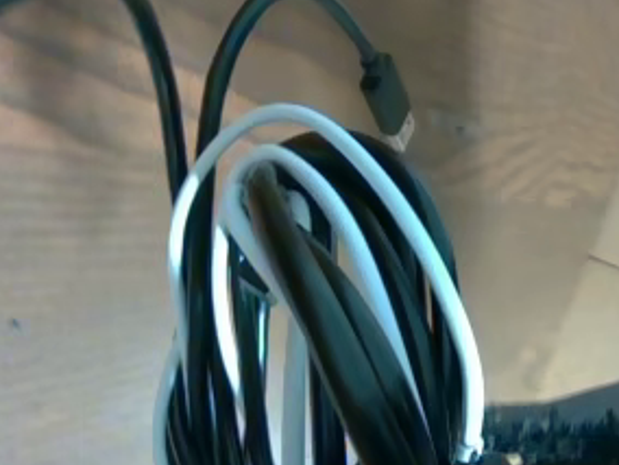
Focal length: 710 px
When you look at this photo, can you tell me which of the two, the spot at pixel <524, 219> or the spot at pixel <105, 210>, is positioned farther away from the camera that took it? Answer in a sentence.
From the camera's viewpoint, the farther of the spot at pixel <524, 219> and the spot at pixel <105, 210> is the spot at pixel <524, 219>.
What's the distance to the spot at pixel <86, 258> from the camera position? Answer in a sentence.
The depth of the spot at pixel <86, 258> is 25.3 centimeters.
Not the pixel distance, the real one: how far is the spot at pixel <92, 33> from the spot at pixel <86, 258>? Answer in a sentence.
Between the spot at pixel <92, 33> and the spot at pixel <86, 258>, the distance is 7.4 centimeters.
Guess how far the spot at pixel <79, 322> is from the lens. Answer in a sentence.
Relative to the camera, the spot at pixel <79, 322> sits at a depth of 26.0 centimeters.
